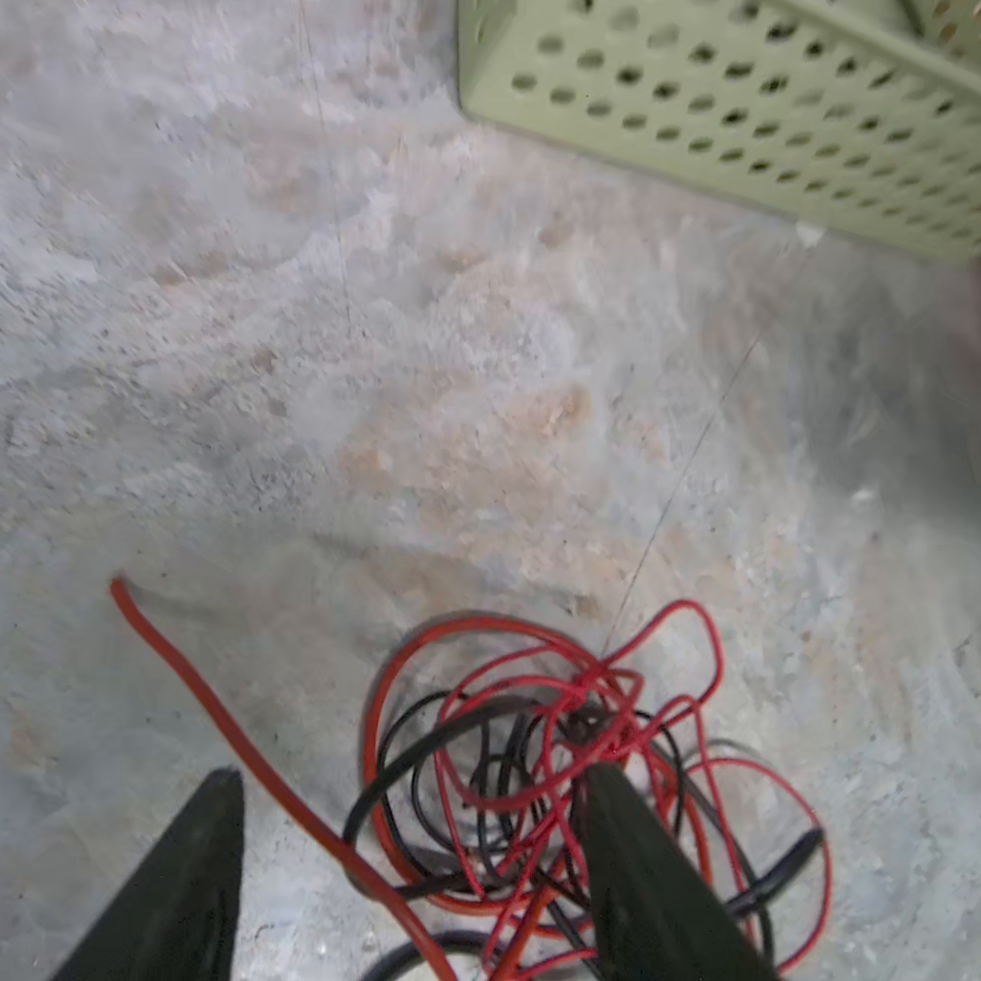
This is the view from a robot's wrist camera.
Prompt: At what distance from the camera does the pale green rectangular basket at pixel column 642, row 43 appear?
Response: 192 millimeters

Prompt: Estimate how far the pale green rectangular basket at pixel column 642, row 43 sits to the left or right of the gripper tips.
Response: right by 70 millimeters

Prompt: Say whether I should move up or down, in my camera's view, to point at the pale green rectangular basket at pixel column 642, row 43.
Response: up

